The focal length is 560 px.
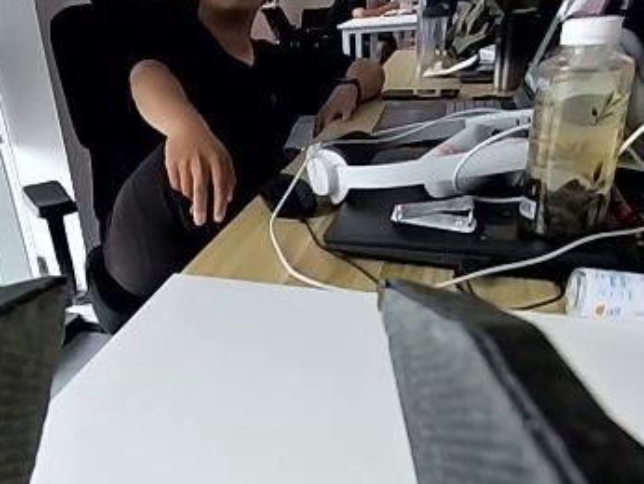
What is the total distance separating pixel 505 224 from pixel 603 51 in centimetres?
17.0

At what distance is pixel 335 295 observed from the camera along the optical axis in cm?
53.2

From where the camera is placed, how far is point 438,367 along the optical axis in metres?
0.08

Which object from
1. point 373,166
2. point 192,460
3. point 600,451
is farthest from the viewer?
point 373,166

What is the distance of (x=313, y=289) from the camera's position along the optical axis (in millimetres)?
542

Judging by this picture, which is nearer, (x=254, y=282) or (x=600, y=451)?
(x=600, y=451)

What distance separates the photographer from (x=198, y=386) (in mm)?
401

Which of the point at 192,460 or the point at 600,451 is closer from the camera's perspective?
the point at 600,451

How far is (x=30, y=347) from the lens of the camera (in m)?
0.08

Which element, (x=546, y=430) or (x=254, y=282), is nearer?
(x=546, y=430)

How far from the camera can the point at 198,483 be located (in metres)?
0.32

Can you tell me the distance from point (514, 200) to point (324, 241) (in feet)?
0.66

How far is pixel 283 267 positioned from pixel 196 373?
20.6cm

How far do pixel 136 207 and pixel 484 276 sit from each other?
636mm

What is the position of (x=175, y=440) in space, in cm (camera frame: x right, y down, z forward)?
(-9.4, 12.8, 34.7)

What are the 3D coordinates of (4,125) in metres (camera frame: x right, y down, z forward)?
(-0.900, -0.335, 1.509)

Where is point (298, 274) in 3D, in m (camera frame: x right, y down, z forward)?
(-0.024, 0.033, 0.572)

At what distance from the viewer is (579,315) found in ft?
1.56

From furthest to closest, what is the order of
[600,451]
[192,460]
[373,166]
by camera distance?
1. [373,166]
2. [192,460]
3. [600,451]

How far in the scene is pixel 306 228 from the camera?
69.5 cm

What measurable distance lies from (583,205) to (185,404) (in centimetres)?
40.1

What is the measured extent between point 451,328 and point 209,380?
36.1 cm

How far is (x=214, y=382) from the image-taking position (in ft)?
1.33
